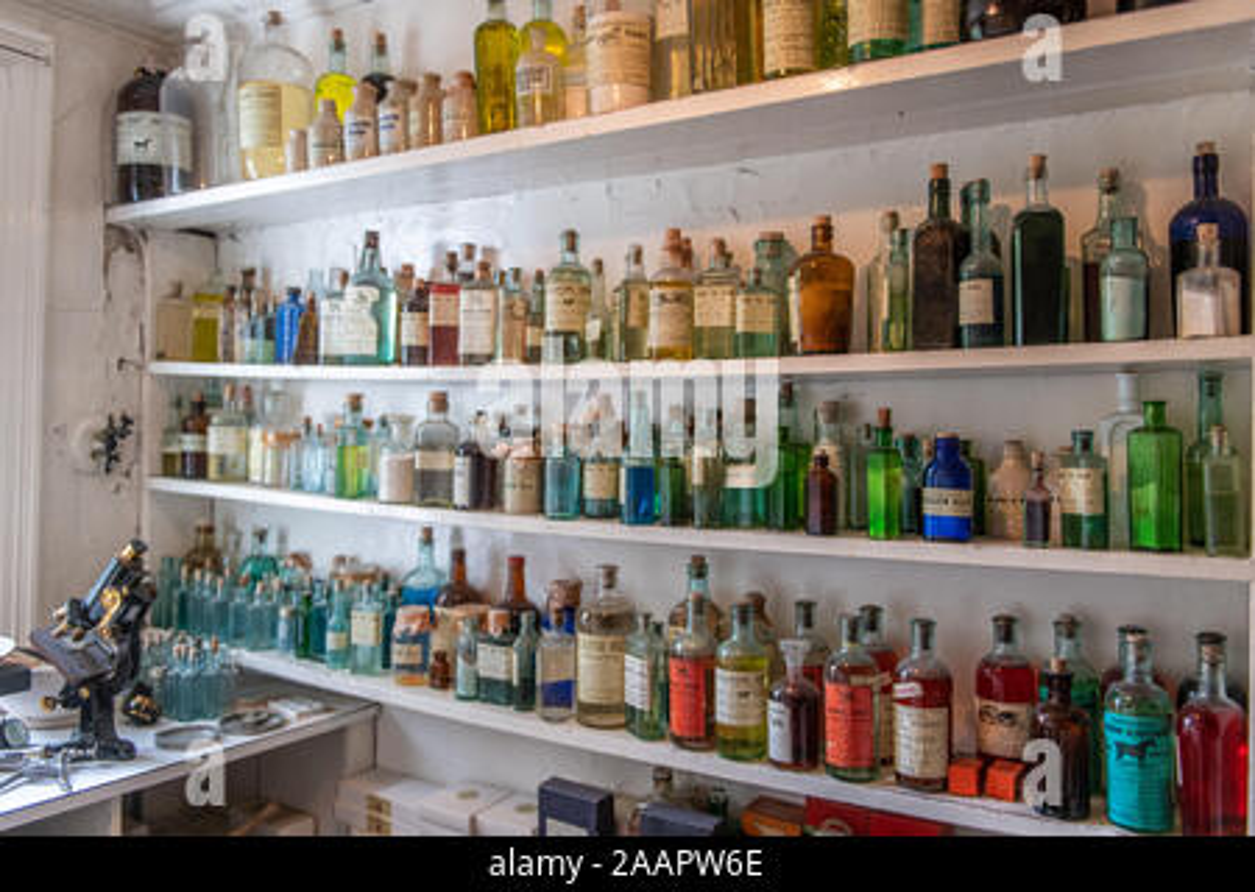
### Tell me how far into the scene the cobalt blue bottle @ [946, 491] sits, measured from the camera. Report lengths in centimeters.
About 145 cm.

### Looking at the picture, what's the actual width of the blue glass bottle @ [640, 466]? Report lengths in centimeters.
Close to 5 cm.

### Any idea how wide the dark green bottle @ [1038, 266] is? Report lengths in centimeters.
roughly 6 cm

